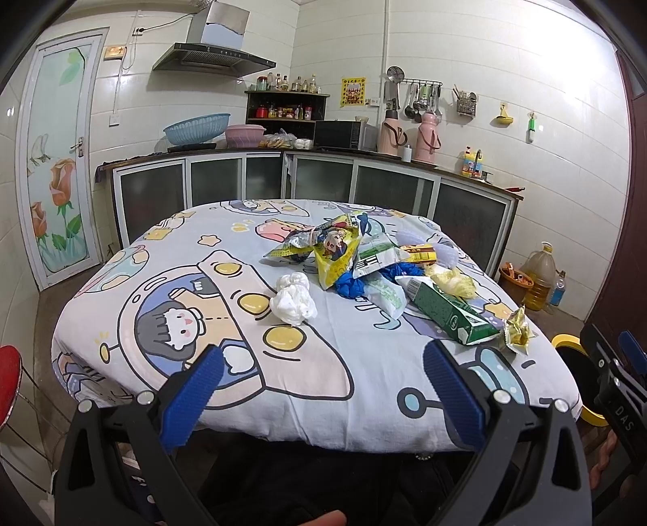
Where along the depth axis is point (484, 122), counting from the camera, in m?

1.339 m from the camera.

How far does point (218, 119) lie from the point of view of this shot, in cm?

Roughly 139.6 cm from the viewpoint.

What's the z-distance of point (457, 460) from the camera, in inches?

I'd say 6.9 in.

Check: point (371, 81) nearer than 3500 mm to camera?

yes

